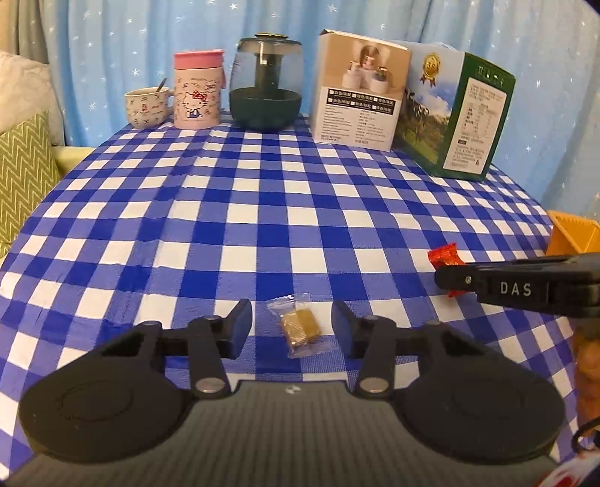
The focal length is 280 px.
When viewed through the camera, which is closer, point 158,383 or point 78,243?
point 158,383

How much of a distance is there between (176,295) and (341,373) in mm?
122

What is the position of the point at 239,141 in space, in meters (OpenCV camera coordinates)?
(-0.078, -0.141, 0.395)

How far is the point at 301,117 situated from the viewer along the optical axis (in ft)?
1.69

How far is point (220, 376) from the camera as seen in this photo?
6.3 centimetres

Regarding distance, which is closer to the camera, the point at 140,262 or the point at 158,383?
the point at 158,383

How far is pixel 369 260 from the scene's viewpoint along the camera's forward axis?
23.2 cm

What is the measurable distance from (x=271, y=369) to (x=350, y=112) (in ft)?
1.23

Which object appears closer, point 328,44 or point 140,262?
point 140,262

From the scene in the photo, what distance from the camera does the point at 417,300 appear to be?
203 mm

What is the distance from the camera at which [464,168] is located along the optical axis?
379 mm

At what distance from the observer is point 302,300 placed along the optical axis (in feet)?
0.64

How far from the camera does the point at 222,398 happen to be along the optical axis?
5.6 centimetres

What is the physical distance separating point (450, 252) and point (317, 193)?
0.504 feet

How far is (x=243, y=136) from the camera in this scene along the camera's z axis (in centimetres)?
41.3

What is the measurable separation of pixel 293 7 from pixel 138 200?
605 millimetres

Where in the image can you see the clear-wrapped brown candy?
(297,326)

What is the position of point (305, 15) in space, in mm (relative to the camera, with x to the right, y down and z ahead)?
(33, -552, 539)
